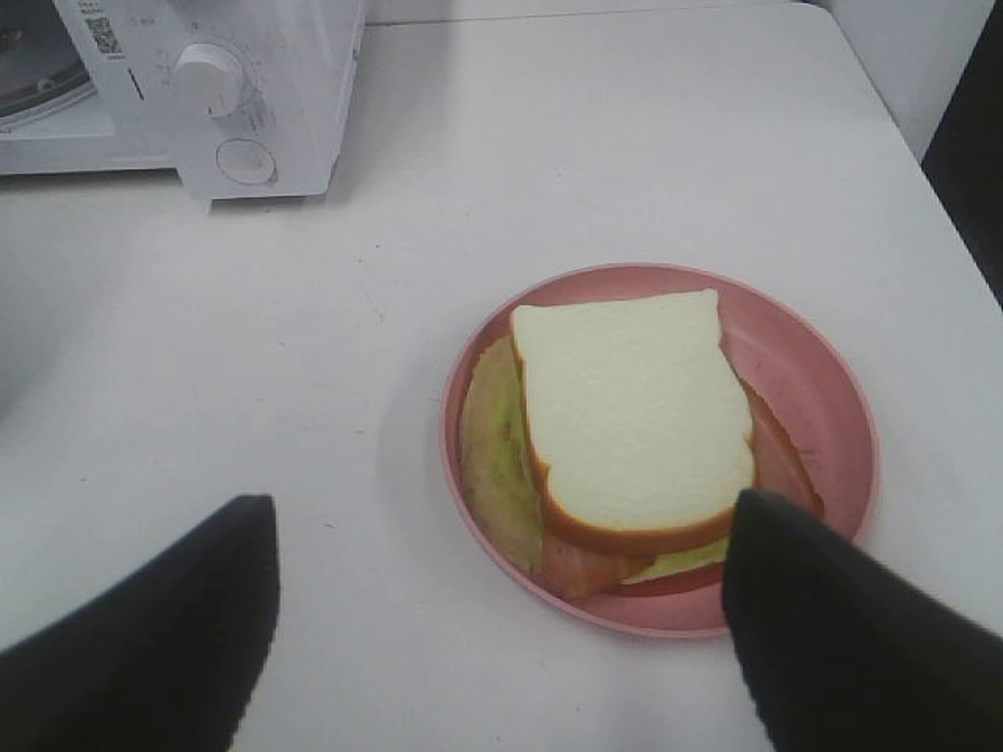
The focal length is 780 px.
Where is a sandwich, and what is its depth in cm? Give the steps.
Position in the image: (615, 437)
Opposite edges: (545, 307), (687, 588)
Size in pixels = √((687 − 545)² + (588 − 307)²) = 315 px
Physical size ≈ 15.1 cm
Depth = focal length × physical size / size in pixels = 780 × 15.1 / 315 = 37.4 cm
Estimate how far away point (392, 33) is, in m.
0.680
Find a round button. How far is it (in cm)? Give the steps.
Position in the image: (245, 160)
Opposite edges: (217, 162), (273, 162)
Size in pixels = 273 − 217 = 56 px
Physical size ≈ 3.5 cm
Depth = focal length × physical size / size in pixels = 780 × 3.5 / 56 = 48.8 cm
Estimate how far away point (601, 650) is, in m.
0.347
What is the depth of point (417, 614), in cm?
35.9
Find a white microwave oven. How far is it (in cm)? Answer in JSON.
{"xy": [228, 93], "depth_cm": 44.1}
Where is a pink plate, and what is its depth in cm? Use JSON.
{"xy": [774, 351], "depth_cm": 42.6}
